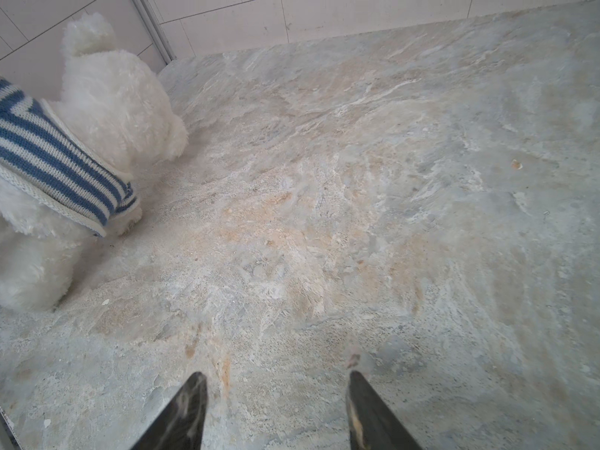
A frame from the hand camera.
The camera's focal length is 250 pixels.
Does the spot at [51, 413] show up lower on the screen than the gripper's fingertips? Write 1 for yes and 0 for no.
1.
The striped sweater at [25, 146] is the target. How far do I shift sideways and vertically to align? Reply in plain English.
8.8 inches left and 2.3 inches up to line up with the striped sweater.
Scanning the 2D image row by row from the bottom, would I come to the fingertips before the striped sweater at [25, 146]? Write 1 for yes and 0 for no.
1.
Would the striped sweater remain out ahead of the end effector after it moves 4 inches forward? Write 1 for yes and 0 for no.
1
